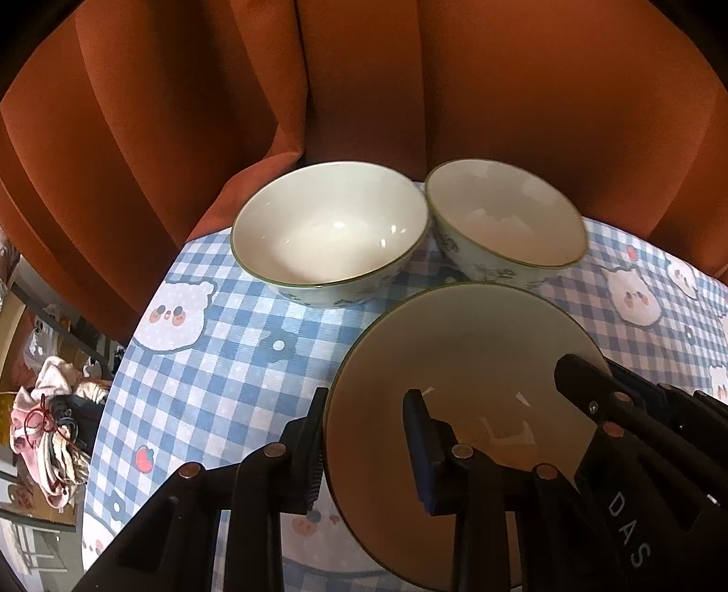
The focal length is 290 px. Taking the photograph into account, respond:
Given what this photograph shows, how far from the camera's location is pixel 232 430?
0.163 m

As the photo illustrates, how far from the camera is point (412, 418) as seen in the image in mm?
91

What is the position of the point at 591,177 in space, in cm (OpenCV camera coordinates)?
(25.3, -14.2, 22.7)

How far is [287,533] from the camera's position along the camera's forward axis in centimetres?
12.3

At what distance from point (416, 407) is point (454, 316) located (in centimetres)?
4.3

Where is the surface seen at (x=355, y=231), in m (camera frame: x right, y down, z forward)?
(-0.007, -0.051, 0.222)

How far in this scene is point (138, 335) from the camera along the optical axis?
0.210 m

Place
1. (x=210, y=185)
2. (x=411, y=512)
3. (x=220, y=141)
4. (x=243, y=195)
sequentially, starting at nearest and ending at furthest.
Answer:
(x=411, y=512), (x=243, y=195), (x=220, y=141), (x=210, y=185)

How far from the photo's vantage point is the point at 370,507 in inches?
3.20

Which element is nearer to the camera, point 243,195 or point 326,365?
point 326,365

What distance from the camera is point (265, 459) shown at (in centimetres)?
6.7

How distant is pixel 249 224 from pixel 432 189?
12.8cm

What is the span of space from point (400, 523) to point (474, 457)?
4.7cm

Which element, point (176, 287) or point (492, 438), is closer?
point (492, 438)

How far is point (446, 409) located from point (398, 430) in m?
0.025

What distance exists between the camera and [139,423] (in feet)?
0.532

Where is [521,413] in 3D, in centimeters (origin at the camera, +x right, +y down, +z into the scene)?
(7.6, 5.5, 11.4)

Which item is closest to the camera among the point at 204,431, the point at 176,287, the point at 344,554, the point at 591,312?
the point at 344,554

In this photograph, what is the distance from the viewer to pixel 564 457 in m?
0.092

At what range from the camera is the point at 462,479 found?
0.062m

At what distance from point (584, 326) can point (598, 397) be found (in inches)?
5.88

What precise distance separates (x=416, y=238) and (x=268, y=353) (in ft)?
0.419

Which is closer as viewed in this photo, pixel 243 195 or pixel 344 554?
pixel 344 554
